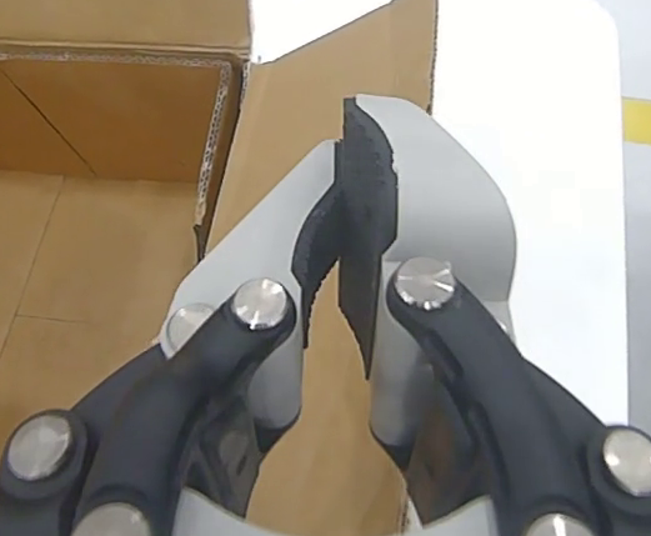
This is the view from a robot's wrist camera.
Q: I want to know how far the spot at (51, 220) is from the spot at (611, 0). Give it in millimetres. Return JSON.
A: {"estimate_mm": 1228}
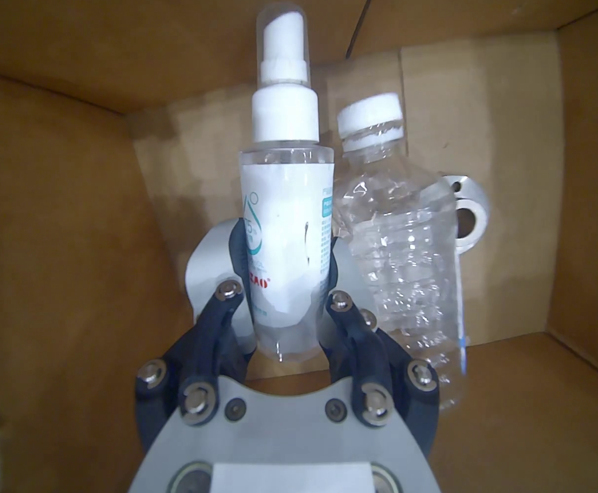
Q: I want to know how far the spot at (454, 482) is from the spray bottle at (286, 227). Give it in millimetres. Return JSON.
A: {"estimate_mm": 158}
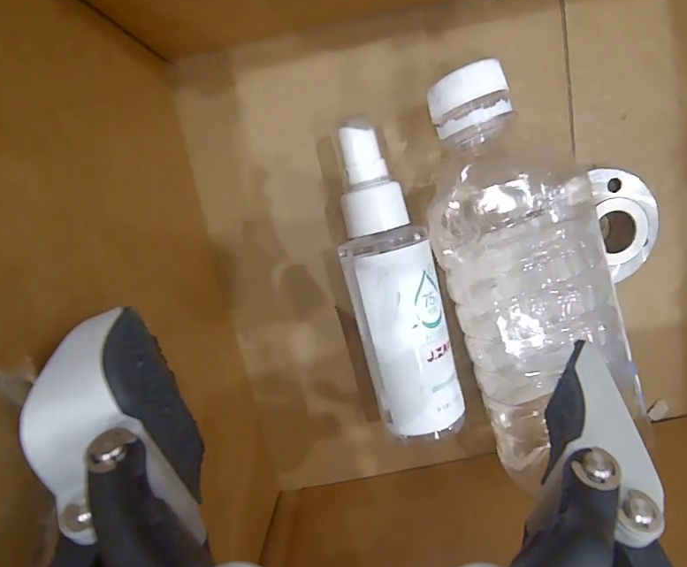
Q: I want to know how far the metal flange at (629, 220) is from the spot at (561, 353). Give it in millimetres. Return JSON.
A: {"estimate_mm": 75}
